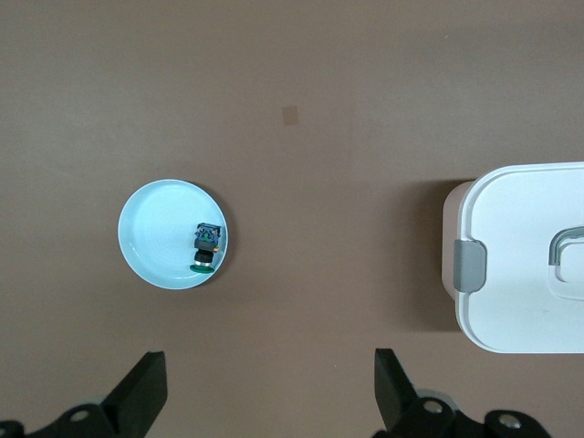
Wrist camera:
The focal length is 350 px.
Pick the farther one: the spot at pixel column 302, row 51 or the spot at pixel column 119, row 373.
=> spot at pixel column 119, row 373
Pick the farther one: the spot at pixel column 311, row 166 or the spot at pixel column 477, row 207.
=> spot at pixel column 311, row 166
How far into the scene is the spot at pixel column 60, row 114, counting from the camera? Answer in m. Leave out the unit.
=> 0.587
